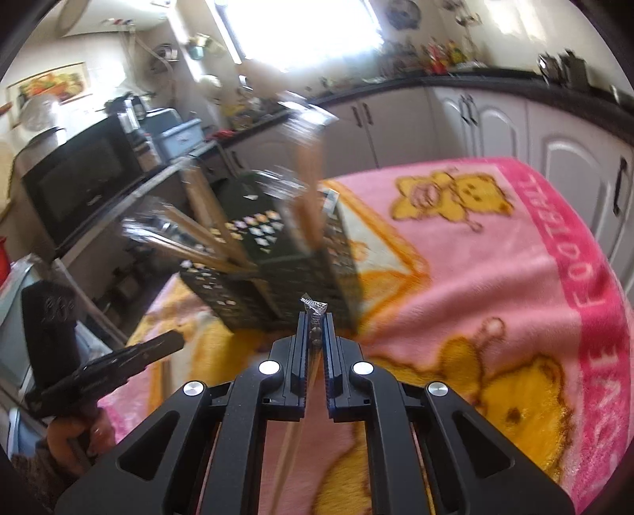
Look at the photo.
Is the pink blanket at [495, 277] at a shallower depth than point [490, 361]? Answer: No.
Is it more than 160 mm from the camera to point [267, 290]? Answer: Yes.
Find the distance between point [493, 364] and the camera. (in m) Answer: 0.149 m.
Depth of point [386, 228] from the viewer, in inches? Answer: 13.7 in.
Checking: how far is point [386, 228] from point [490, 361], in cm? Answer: 23.9 cm.
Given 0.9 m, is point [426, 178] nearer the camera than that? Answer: Yes.
